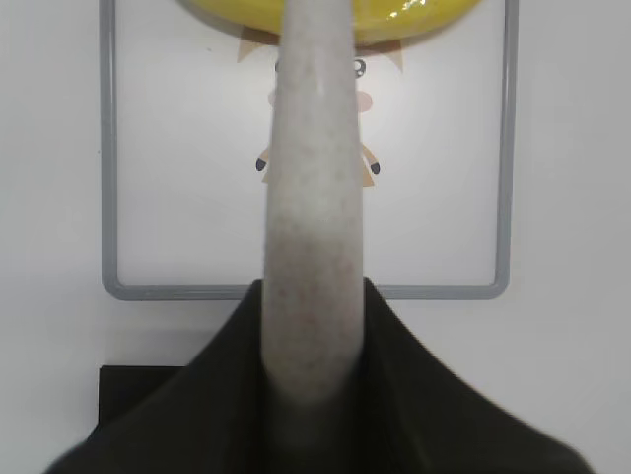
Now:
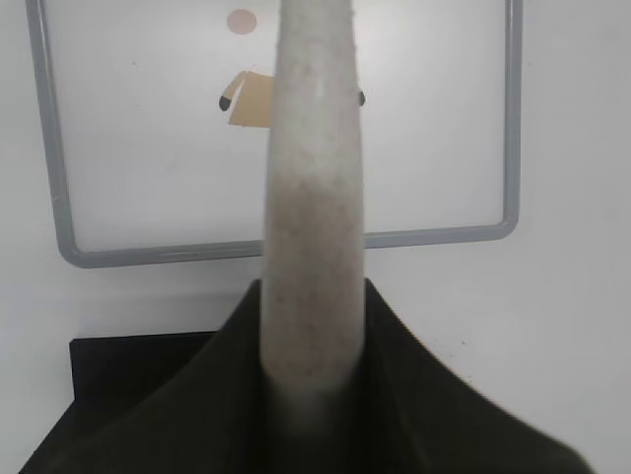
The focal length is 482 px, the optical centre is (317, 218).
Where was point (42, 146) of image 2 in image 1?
[99, 191]
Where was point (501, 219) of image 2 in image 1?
[493, 281]
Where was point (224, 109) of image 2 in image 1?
[259, 169]
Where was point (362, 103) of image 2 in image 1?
[376, 172]
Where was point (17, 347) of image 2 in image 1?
[50, 370]
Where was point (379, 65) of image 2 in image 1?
[393, 143]
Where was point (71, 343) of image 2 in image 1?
[101, 369]
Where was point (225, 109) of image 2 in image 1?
[260, 169]
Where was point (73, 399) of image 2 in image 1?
[97, 423]
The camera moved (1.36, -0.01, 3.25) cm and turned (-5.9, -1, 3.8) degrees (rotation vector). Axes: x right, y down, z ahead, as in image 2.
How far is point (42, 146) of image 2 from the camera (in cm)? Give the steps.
Match in image 1: (99, 191)
Lens distortion: small
Without the rotation = (99, 191) rotated by (5.9, 1, -3.8) degrees = (104, 156)
Parallax in x = 104 - 42 = 62 px
Pixels from centre = 104 - 317 = -213 px
Depth = (focal length * move right - pixels from centre * move ahead) / parallax = (482 * 1.36 - (-213) * 3.25) / 62 = (655.52 - (-692.25)) / 62 = 1347.77 / 62 = 21.7 cm
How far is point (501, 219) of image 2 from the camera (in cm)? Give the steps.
Match in image 1: (493, 281)
Lens distortion: small
Without the rotation = (493, 281) rotated by (5.9, 1, -3.8) degrees = (504, 219)
Parallax in x = 504 - 501 = 3 px, too small to triangulate
Depth by eye ~ 23.6 cm
